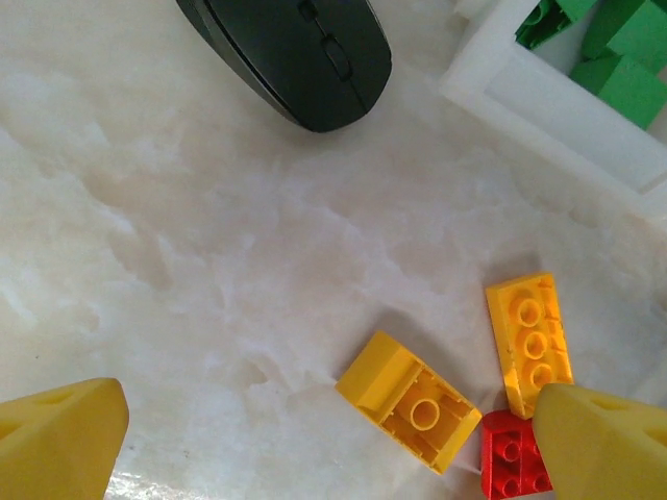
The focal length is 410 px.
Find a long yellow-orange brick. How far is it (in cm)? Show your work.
Location: (528, 338)
Edges: (497, 353), (565, 339)
Span in the image = √((565 - 497)² + (353 - 339)²) = 69 px
Actual span ≈ 3.4 cm
Distance = focal length · actual span / span in the image = 410 · 3.4 / 69 = 20.2 cm
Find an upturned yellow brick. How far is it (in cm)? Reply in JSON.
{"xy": [412, 407], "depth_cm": 16.6}
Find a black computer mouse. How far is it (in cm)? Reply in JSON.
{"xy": [293, 53], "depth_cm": 14.9}
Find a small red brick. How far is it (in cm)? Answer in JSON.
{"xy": [510, 458], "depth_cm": 17.8}
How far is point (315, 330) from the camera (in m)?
0.178
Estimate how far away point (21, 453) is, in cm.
6.4
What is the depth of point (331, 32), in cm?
15.2
